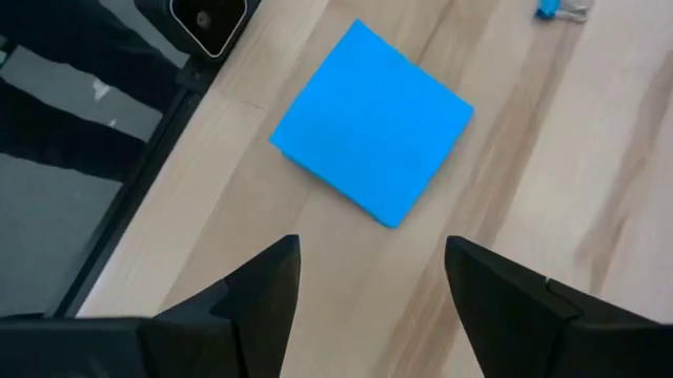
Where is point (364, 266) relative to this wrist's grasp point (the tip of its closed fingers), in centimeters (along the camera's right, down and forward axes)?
(0.3, 2.0, 6.3)

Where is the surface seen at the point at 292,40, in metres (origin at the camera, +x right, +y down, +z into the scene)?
(-0.028, -0.095, 0.213)

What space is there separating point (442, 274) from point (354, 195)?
0.057 m

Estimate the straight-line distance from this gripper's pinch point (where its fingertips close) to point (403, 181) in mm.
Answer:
68

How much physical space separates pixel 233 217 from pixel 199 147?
0.051 m

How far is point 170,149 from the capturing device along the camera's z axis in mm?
210

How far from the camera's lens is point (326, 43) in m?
0.207

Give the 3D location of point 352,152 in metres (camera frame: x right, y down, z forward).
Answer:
(0.007, -0.019, 0.167)

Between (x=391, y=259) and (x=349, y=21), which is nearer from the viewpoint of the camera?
(x=391, y=259)

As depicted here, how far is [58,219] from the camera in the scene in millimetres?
1150

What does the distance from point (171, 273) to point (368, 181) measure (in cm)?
12.2

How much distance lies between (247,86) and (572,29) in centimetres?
18.6

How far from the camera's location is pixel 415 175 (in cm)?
16.9

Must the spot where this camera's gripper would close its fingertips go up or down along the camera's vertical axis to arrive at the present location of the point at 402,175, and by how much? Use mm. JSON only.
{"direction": "up", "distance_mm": 26}

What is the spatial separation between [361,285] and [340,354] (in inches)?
1.36

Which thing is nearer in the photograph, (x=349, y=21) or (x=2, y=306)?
(x=349, y=21)

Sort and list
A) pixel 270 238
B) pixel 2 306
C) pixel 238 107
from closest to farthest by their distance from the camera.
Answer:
pixel 270 238 → pixel 238 107 → pixel 2 306

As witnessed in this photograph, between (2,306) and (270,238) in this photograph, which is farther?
(2,306)

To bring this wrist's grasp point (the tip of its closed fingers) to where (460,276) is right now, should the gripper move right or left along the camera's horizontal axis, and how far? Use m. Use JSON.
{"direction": "right", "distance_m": 0.023}

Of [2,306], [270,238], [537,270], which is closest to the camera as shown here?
[537,270]

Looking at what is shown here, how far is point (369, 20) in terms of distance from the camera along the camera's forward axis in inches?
8.11

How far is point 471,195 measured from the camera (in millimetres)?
171

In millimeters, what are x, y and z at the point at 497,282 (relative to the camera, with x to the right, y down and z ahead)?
(36, 21, 75)

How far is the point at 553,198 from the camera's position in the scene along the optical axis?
164mm

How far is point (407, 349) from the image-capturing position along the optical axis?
0.525 ft

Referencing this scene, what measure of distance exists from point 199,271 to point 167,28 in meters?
0.134

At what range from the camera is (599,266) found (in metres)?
0.154
